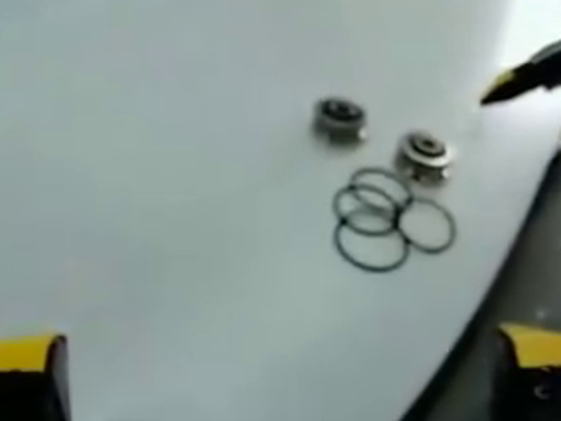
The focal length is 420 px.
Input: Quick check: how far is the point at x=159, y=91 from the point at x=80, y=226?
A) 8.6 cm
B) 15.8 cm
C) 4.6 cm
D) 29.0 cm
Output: B
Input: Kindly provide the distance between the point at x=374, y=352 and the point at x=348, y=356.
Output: 1.3 cm
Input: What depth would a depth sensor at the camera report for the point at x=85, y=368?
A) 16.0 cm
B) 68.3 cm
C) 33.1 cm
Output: A
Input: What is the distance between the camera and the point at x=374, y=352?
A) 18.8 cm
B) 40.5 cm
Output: A
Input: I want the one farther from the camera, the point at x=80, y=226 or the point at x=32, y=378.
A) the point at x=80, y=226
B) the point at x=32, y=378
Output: A
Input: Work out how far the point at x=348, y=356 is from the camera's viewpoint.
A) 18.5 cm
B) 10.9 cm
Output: A
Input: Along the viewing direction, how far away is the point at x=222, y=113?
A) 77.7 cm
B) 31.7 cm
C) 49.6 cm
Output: B
